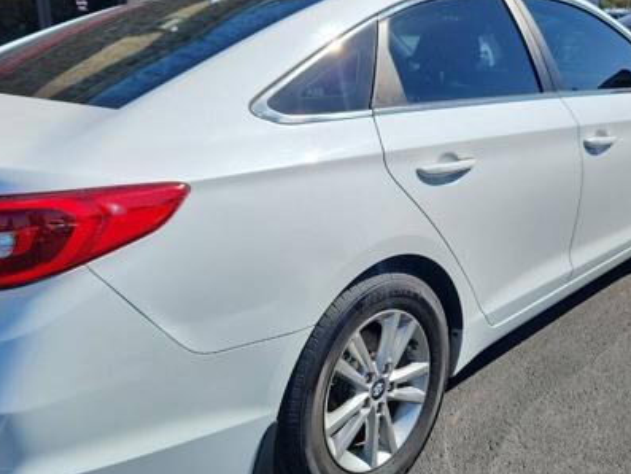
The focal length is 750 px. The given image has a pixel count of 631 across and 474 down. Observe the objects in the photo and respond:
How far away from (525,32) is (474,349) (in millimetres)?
1321

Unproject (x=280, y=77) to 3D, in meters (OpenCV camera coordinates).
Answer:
(-0.10, -0.45, 2.11)

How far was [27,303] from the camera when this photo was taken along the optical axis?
1.62m

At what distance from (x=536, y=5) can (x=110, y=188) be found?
7.43 feet

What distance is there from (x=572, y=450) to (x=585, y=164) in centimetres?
119

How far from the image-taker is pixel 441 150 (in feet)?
7.95

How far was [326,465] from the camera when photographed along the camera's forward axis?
220 cm

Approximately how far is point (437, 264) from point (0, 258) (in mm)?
1366

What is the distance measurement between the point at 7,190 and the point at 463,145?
57.7 inches

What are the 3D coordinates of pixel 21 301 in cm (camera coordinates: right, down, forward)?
(-63, 14, 162)

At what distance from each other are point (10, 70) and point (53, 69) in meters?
0.22

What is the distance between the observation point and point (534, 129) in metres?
2.86

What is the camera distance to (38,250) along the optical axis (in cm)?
163

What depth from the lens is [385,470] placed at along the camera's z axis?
7.95 feet

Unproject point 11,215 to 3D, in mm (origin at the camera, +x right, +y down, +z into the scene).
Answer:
(-656, -46, 1640)

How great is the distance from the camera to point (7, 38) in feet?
30.2

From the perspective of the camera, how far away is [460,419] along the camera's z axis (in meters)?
2.95

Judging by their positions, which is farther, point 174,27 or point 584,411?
point 584,411

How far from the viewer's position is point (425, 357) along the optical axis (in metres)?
2.52

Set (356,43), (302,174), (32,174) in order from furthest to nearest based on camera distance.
1. (356,43)
2. (302,174)
3. (32,174)

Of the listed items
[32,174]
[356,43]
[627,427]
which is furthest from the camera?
[627,427]

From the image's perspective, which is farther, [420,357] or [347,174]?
[420,357]

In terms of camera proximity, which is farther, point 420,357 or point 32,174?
point 420,357
